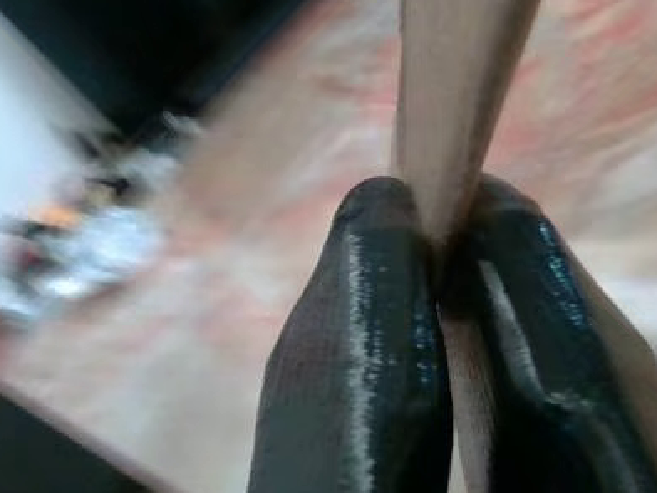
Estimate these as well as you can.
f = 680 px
From where the camera sits, does the cardboard at <476, 29> lie nearer than the point at <627, 198>? (Y/N)
Y.

From where the camera sits, does the point at <124, 450> lie nearer than the point at <545, 126>? (Y/N)
N.

From where the camera sits, does the point at <118, 242> lie nearer than the point at <584, 195>? (Y/N)
N.

From where the camera sits, does the point at <629, 141> lie nearer than the point at <322, 31>? (Y/N)
Y.

Distance between the cardboard at <476, 29> and the point at <124, 450> please
They're about 328 mm apart.

